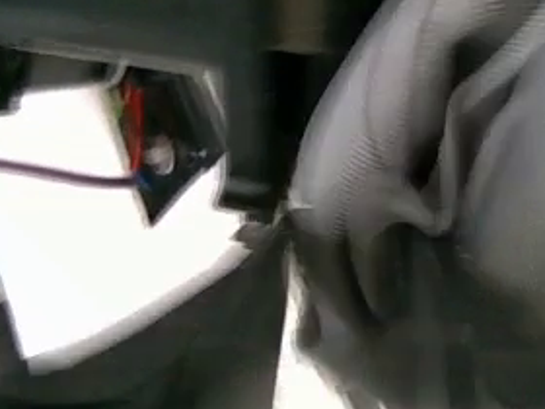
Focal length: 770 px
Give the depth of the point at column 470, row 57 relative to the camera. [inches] 5.0 in.
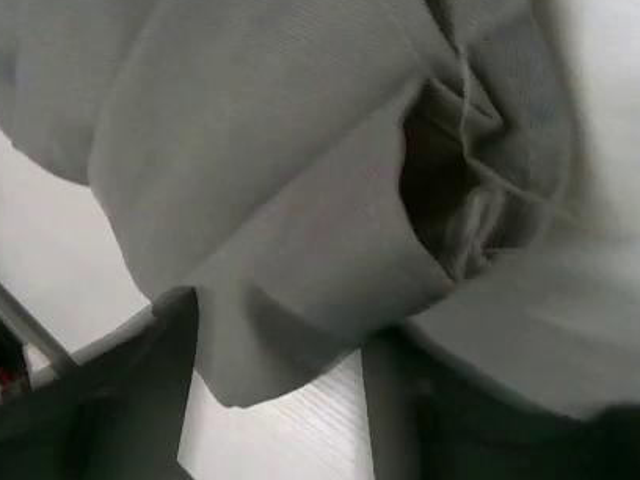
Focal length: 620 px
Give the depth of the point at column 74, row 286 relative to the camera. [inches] 14.6 in.
